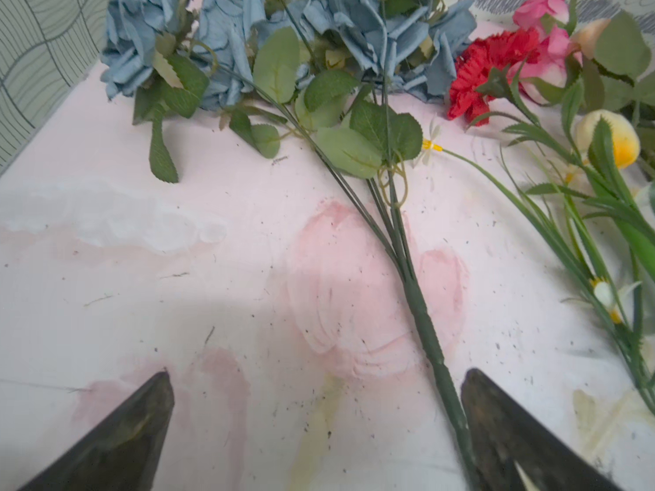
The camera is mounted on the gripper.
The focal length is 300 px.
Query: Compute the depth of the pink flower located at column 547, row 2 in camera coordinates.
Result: Approximately 296mm
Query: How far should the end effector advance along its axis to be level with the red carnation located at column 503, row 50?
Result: Approximately 183mm
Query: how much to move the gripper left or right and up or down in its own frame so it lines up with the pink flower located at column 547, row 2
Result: 232mm to the right, 138mm up
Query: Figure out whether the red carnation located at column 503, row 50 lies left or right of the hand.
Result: Right
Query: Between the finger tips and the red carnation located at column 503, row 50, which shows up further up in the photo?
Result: The red carnation located at column 503, row 50
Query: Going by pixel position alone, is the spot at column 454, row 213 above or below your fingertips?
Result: Above
